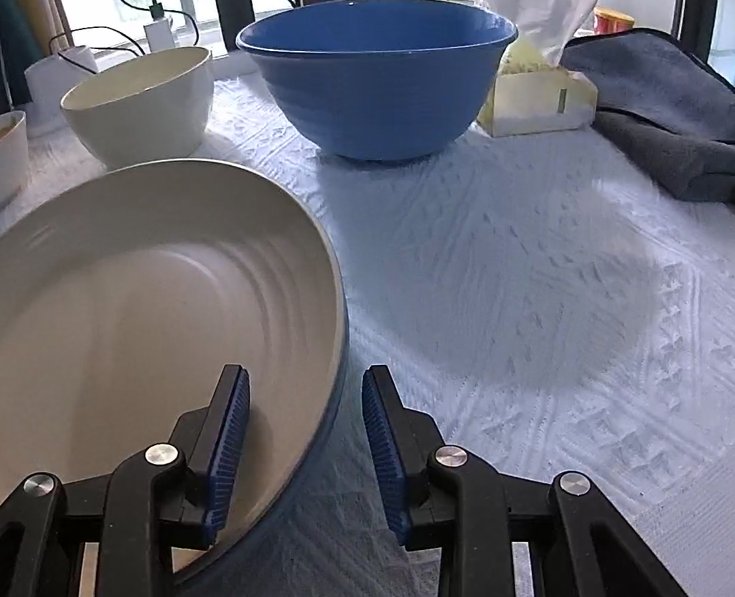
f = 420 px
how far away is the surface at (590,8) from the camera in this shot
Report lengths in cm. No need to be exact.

20 cm

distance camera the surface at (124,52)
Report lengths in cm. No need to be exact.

40 cm

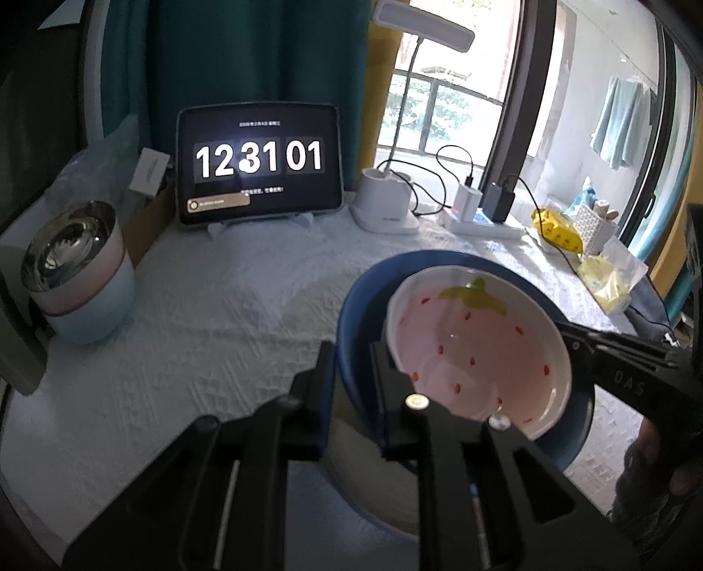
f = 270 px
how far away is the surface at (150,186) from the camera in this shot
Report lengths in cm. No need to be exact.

22 cm

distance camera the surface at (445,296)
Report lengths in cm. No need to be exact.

18 cm

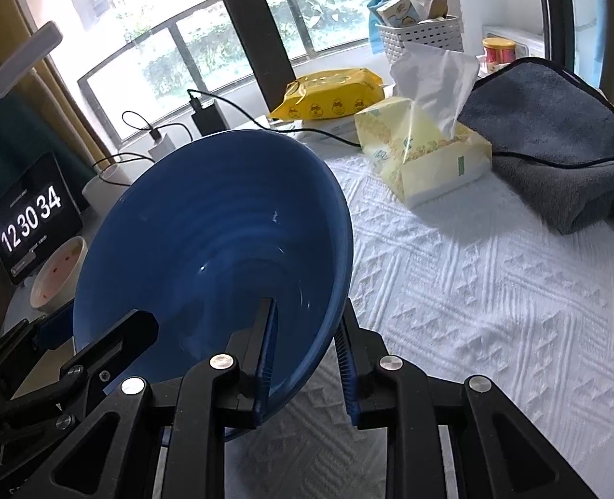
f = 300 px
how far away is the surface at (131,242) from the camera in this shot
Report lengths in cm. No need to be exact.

18 cm

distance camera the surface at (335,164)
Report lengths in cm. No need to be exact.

32 cm

